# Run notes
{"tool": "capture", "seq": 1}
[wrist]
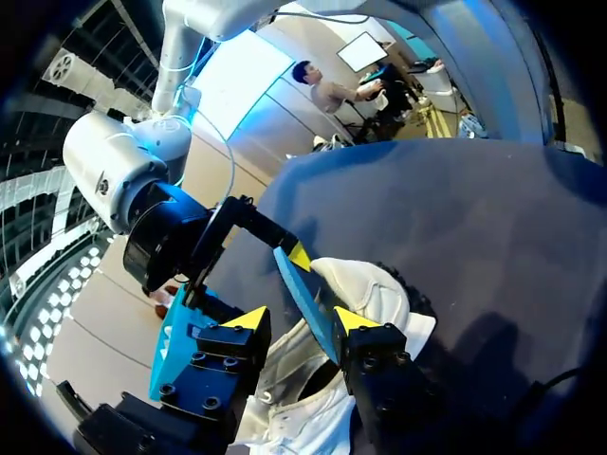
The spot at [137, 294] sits one hundred sixty-eight centimetres from the camera.
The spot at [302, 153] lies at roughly two hundred eight centimetres from the camera.
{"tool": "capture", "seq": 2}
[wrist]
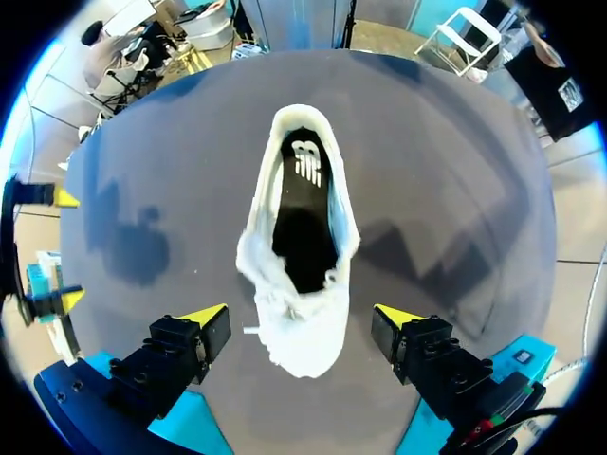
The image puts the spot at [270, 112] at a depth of twenty-six centimetres.
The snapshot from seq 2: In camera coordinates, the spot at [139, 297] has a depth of twenty-six centimetres.
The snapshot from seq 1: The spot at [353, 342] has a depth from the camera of seven centimetres.
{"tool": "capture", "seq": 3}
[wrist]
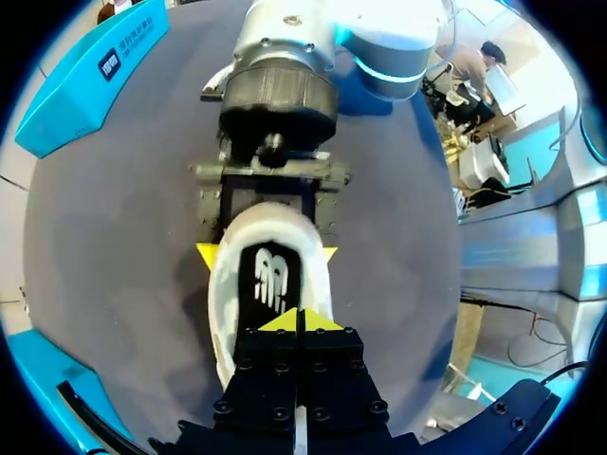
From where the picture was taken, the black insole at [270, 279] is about seventeen centimetres away.
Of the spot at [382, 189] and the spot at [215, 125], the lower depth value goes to the spot at [215, 125].
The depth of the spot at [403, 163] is twenty-seven centimetres.
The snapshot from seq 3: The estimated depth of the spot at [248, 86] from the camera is seven centimetres.
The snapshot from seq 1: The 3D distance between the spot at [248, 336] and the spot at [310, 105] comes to two hundred seven centimetres.
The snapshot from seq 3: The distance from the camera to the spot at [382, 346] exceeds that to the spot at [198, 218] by eight centimetres.
